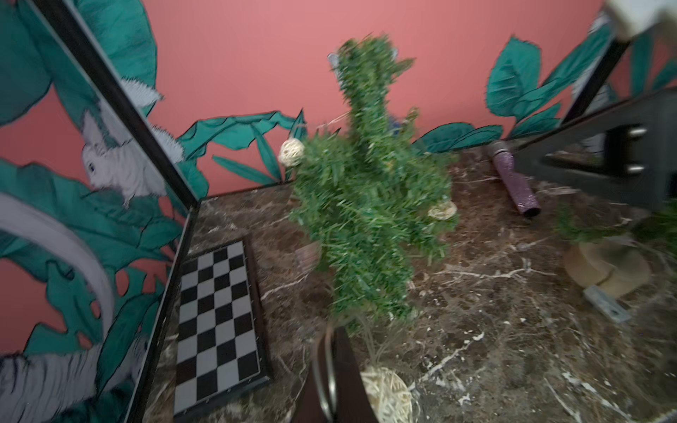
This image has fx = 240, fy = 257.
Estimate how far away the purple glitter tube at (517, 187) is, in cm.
62.4
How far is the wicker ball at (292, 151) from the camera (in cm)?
27.3
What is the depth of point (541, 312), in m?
0.412
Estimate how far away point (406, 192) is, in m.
0.266
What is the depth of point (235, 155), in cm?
65.1
